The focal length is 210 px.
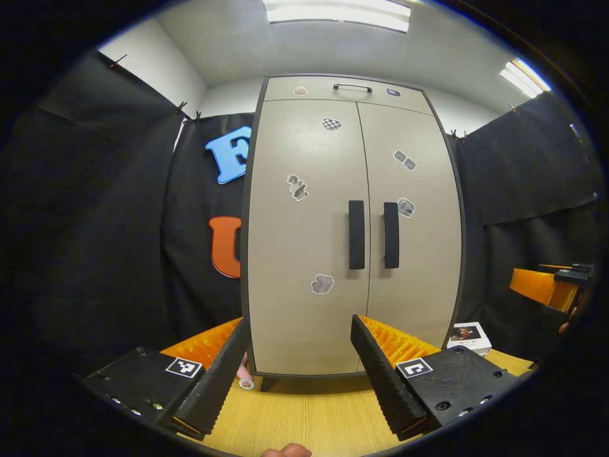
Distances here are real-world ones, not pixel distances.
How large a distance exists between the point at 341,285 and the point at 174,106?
1.156 meters

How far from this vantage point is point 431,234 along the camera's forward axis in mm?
386

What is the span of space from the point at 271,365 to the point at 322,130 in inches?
23.86

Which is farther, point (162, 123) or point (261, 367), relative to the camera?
point (162, 123)

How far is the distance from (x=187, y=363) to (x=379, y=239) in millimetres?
377

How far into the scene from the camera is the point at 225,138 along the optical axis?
87.3 cm

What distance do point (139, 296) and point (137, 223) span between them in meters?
0.329

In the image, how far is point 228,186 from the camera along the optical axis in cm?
84.8

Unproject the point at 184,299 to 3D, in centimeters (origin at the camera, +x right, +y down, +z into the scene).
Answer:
(-56.0, 37.1, 77.5)

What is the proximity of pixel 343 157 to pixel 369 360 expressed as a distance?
39.7 centimetres

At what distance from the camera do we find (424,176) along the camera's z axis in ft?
1.305

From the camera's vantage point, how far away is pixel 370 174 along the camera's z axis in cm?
38.9

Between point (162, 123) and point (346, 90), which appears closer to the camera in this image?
point (346, 90)

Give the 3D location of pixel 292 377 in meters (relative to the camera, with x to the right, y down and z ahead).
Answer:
(-0.030, 0.389, 0.345)

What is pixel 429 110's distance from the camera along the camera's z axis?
15.37 inches

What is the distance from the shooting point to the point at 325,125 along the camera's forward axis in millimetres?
399

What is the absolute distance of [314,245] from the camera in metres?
0.375

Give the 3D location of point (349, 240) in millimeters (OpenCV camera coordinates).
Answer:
(79, 24, 347)

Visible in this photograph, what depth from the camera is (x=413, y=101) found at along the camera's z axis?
15.78 inches

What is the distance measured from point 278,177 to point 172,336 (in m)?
0.931
